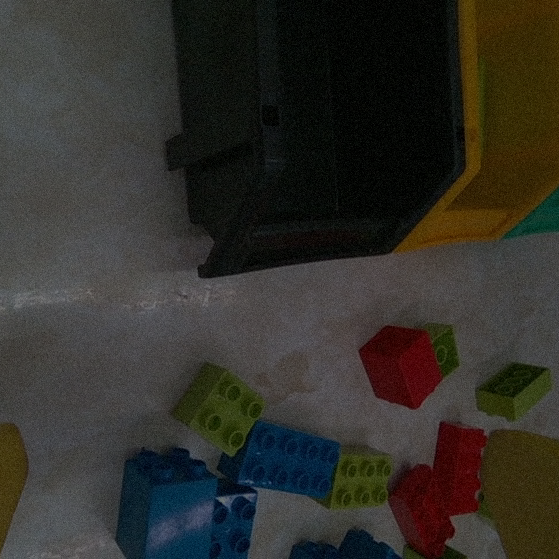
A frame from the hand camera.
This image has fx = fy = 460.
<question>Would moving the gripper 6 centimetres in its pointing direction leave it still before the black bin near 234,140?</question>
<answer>yes</answer>
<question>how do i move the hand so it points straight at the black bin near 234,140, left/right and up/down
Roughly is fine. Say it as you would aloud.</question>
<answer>left one centimetre; up five centimetres</answer>
